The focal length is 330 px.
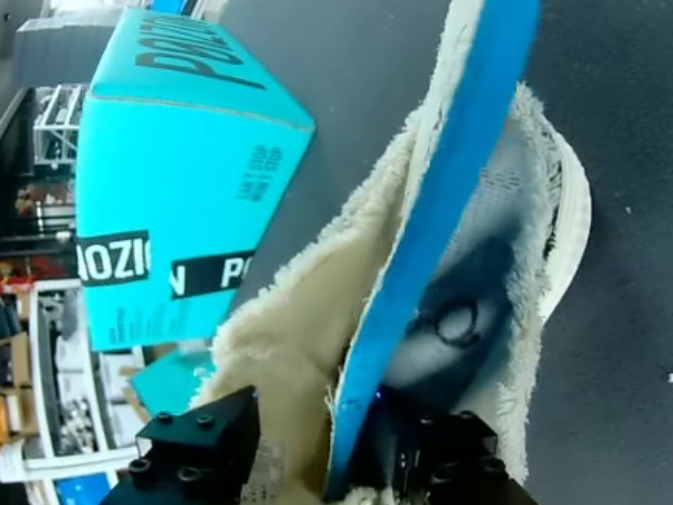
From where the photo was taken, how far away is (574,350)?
0.104 meters

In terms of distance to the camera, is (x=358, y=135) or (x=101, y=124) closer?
(x=101, y=124)

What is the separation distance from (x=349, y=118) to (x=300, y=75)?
0.264 ft

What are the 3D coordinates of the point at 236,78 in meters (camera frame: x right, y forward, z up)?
(-0.075, 0.221, 0.137)

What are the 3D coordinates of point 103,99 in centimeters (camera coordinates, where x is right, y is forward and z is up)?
(-12.0, 12.7, 8.4)

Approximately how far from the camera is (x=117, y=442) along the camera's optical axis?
4.375 feet

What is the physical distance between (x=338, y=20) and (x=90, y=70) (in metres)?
1.617

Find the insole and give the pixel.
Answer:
(459, 160)

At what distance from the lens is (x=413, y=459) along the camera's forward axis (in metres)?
0.071

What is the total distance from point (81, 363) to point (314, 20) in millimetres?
2179

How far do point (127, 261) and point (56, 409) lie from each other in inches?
77.06

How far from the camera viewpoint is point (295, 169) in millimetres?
242

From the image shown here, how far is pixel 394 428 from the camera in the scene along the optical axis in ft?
0.276

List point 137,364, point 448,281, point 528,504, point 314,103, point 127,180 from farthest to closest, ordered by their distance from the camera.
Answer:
point 137,364, point 314,103, point 127,180, point 448,281, point 528,504

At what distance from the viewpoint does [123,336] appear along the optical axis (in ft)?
0.927

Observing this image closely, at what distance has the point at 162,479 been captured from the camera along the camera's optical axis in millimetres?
56

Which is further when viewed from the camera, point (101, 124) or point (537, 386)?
point (101, 124)

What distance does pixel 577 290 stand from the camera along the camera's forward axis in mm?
105
